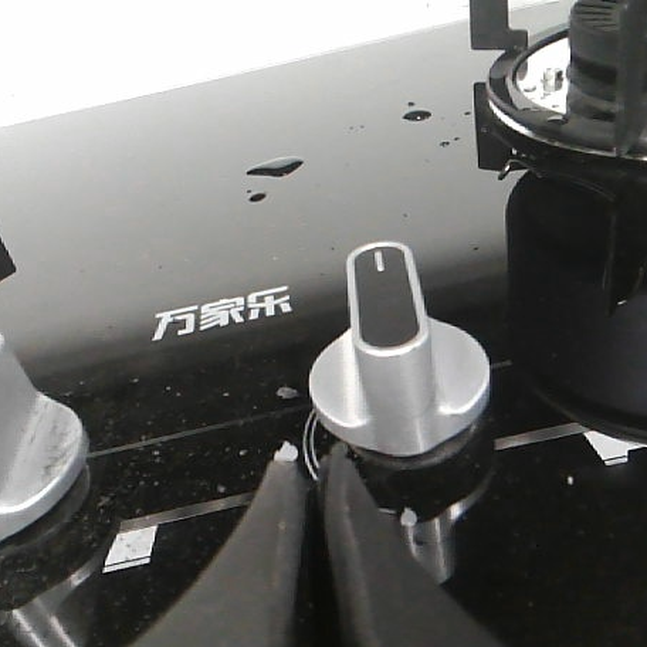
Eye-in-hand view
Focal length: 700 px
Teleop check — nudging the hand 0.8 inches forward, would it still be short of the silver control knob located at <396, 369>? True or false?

True.

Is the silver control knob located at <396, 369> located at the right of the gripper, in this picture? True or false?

True.

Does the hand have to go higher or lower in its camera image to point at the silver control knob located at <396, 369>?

Head up to aim at the silver control knob located at <396, 369>.

